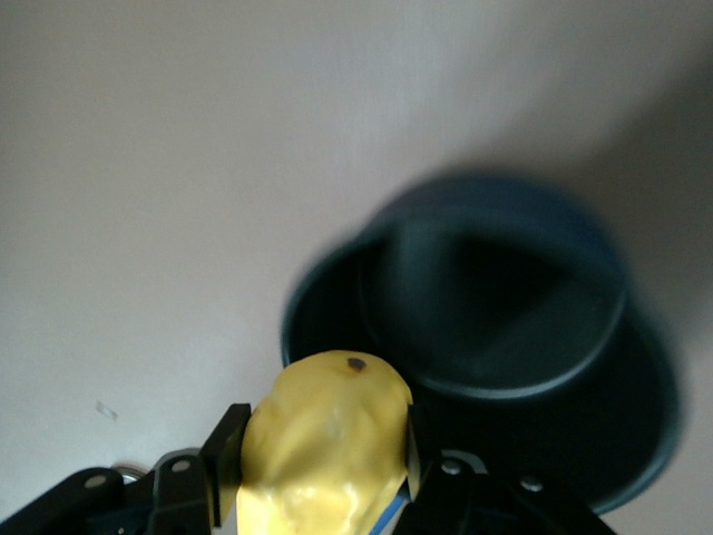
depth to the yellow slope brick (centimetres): Not in frame
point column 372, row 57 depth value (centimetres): 22.4
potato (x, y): column 322, row 445
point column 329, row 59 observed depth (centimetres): 23.4
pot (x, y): column 490, row 333
